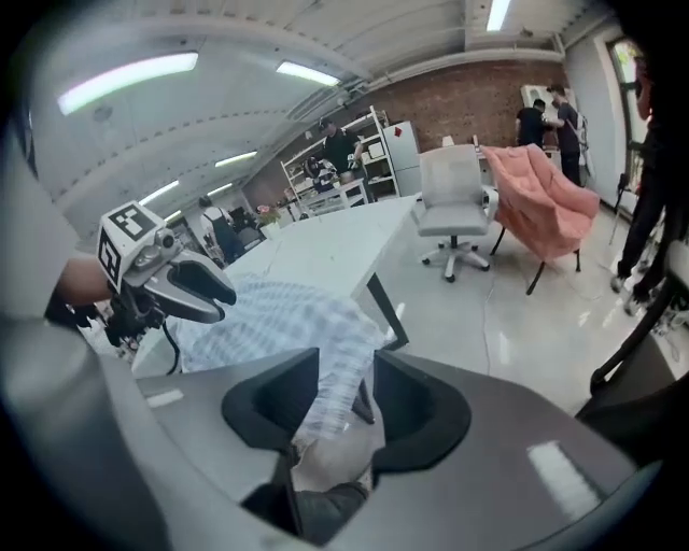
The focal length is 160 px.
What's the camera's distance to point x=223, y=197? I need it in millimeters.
The camera is 5134 millimeters from point x=223, y=197.
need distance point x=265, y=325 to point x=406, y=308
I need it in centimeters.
Estimated: 101.2 centimeters.
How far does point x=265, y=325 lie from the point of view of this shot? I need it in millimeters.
Around 205 millimeters.
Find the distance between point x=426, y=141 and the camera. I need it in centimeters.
I'd estimate 256.2 centimeters.
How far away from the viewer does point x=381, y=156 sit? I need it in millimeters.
Looks like 2755 millimeters.
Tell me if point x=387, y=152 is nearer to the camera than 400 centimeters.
yes
